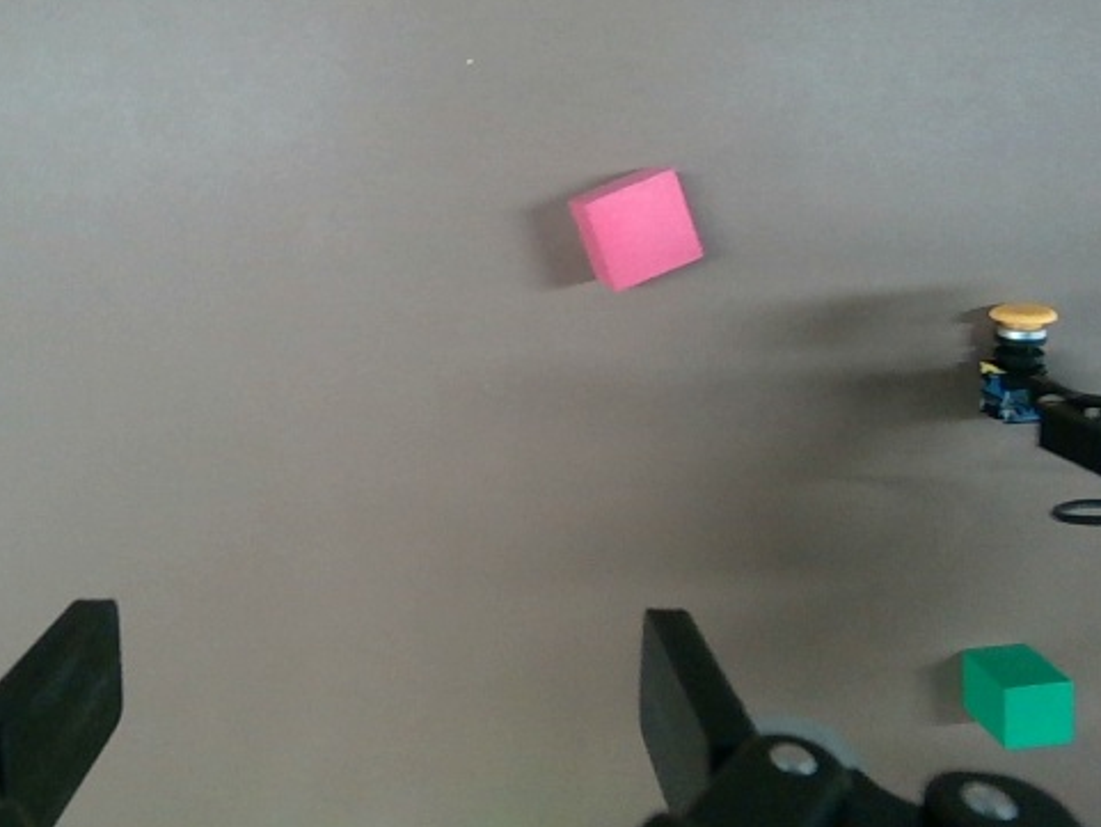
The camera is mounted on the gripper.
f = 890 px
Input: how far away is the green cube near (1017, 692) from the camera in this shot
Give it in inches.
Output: 24.5 in.
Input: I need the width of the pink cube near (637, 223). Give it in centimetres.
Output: 6.6 cm.
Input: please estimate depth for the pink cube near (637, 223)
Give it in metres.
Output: 0.549 m.
